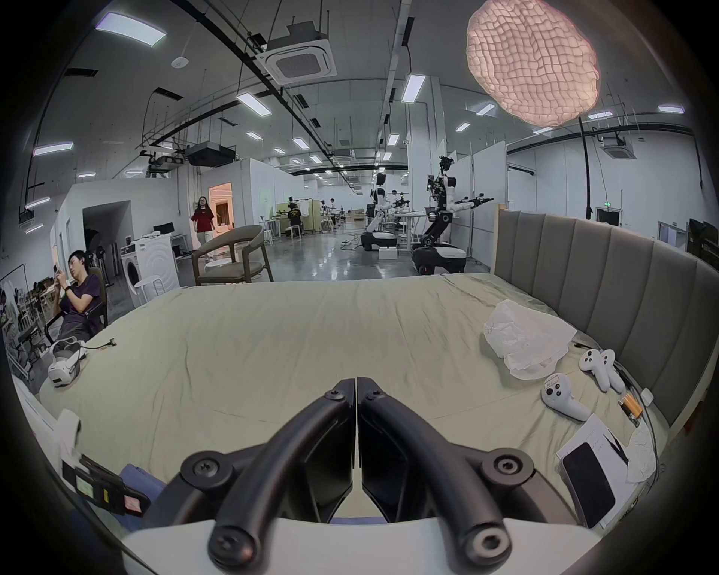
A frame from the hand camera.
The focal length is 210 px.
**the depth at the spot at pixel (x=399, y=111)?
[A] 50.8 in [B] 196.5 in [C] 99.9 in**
B

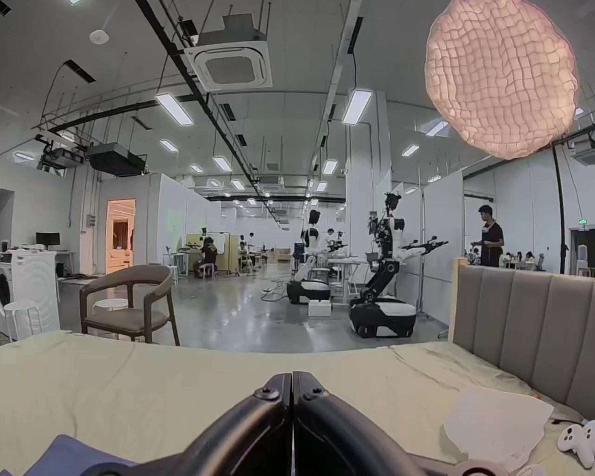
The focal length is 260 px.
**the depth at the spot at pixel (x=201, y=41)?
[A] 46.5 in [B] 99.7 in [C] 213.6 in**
B

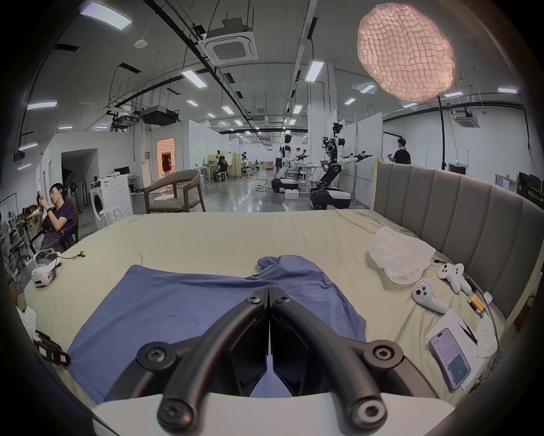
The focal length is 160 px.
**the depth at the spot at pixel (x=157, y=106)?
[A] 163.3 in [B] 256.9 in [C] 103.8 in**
A

